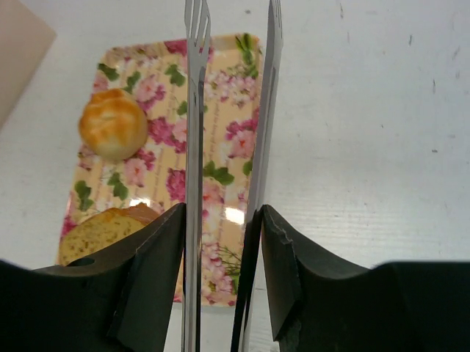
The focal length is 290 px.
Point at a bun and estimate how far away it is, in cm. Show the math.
Pixel: (113, 128)
Endpoints: (89, 101), (137, 149)
Size in the image = sqrt((137 - 89)**2 + (149 - 101)**2) = 68 px
Real size ~ 7.2 cm
Distance = focal length * real size / size in the image = 290 * 7.2 / 68 = 30.7 cm
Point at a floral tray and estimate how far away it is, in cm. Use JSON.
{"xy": [150, 71], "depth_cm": 36.2}
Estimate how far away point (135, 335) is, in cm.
7.8
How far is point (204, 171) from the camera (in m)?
0.31
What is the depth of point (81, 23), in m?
0.42
